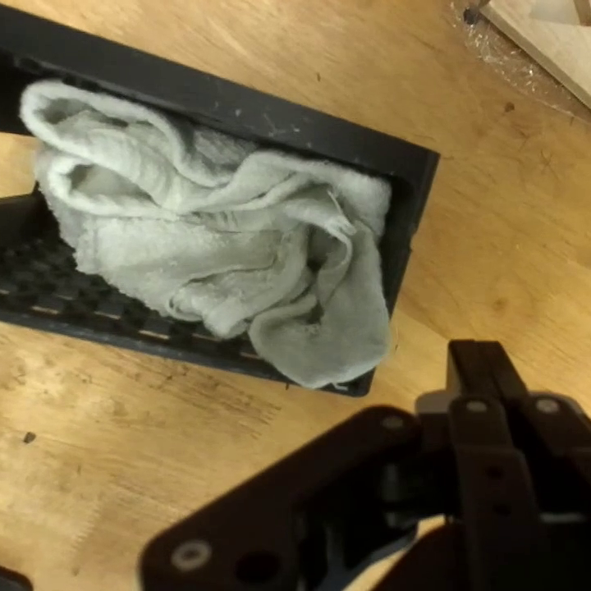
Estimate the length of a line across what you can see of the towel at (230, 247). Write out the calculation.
Real size ~ 12.2 cm
Opposite edges: (39, 190), (383, 293)
Size in the image = sqrt((383 - 39)**2 + (293 - 190)**2) = 359 px
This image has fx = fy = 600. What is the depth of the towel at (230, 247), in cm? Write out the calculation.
Distance = focal length * real size / size in the image = 600 * 12.2 / 359 = 20.4 cm
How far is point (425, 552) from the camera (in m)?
0.089
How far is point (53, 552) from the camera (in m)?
0.312
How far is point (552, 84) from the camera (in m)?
0.315
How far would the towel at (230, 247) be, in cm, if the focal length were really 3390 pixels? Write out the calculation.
Distance = focal length * real size / size in the image = 3390 * 12.2 / 359 = 115.2 cm
